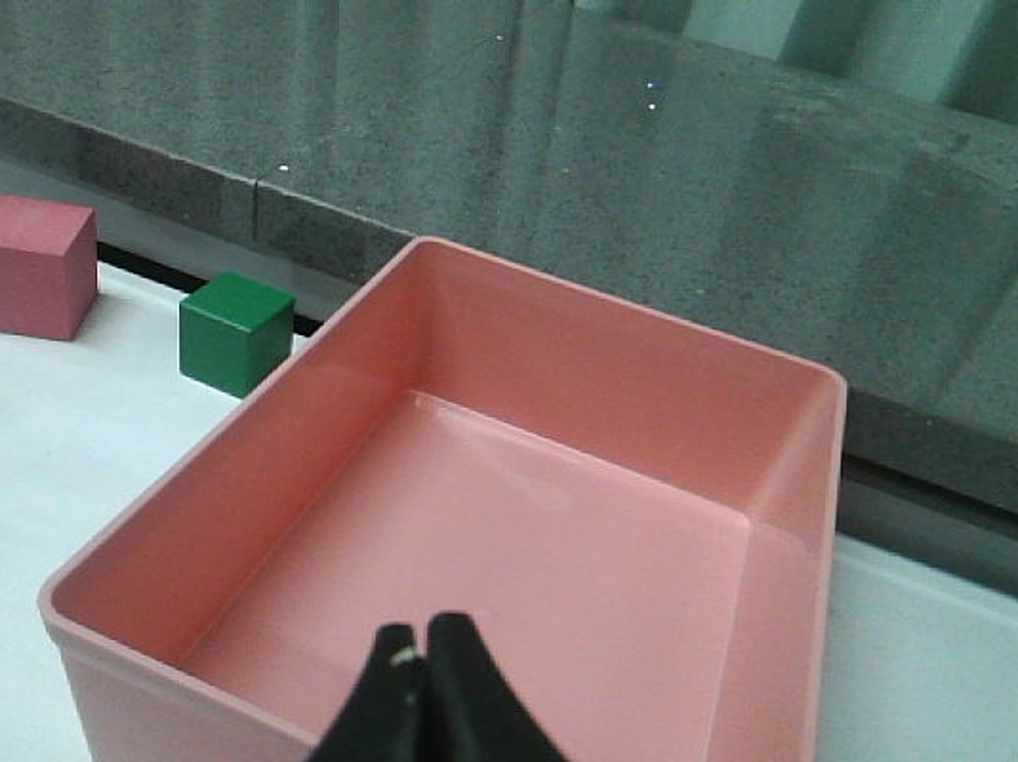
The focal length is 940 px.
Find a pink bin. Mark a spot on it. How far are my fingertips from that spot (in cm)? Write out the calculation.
Where the fingertips would meet: pixel (441, 692), depth ~ 11.7 cm
Pink bin: pixel (197, 745), depth ~ 29.9 cm
Ahead = object depth - fingertip depth = 29.9 - 11.7 = 18.2 cm
Right of the fingertips ~ -7.3 cm
Down from the fingertips ~ 6.7 cm
Total distance = sqrt(ahead**2 + right**2 + down**2) = sqrt(18.2**2 + (-7.3)**2 + 6.7**2) = 20.7 cm
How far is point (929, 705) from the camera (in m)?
0.453
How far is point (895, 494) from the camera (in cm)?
51.9
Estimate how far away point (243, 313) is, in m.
0.536
